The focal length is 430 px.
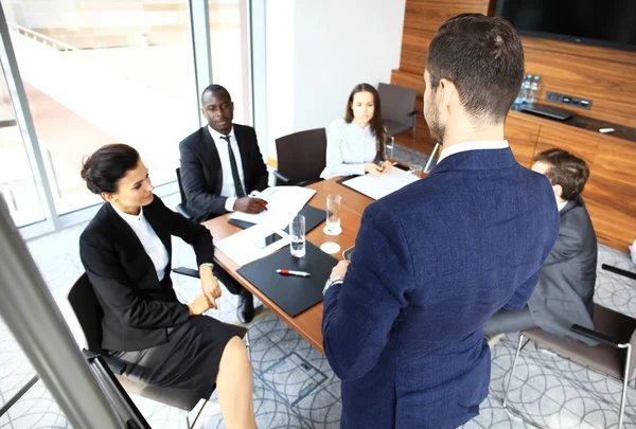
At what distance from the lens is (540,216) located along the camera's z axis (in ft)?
3.40

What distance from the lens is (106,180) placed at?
67.8 inches

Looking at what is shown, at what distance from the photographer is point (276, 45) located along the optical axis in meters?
4.36

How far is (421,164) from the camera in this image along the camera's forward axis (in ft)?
17.0

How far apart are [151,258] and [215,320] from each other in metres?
0.39

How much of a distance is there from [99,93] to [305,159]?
7.88ft

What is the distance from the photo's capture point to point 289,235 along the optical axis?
2.09 metres

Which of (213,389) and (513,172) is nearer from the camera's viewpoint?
(513,172)

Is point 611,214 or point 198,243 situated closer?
point 198,243

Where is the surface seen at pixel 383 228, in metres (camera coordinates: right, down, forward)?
(0.14, 0.03, 0.90)

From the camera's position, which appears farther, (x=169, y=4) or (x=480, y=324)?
(x=169, y=4)

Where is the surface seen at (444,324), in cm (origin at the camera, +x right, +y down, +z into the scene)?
(30, 26, 103)

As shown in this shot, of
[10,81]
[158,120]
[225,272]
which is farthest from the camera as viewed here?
[158,120]

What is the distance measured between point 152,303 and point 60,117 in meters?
3.19

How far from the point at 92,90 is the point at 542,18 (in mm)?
4335

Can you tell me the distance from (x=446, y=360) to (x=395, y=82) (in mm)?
4662

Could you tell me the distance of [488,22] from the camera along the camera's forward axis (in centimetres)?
90

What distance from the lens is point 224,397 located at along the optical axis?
5.72 ft

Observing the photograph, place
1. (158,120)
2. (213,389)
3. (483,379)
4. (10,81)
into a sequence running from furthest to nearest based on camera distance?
(158,120)
(10,81)
(213,389)
(483,379)

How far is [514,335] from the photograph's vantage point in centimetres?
273

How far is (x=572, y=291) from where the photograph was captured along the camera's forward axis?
1985mm

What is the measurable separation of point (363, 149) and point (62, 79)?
9.39ft

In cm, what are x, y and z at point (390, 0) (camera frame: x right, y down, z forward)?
(83, -246, 496)
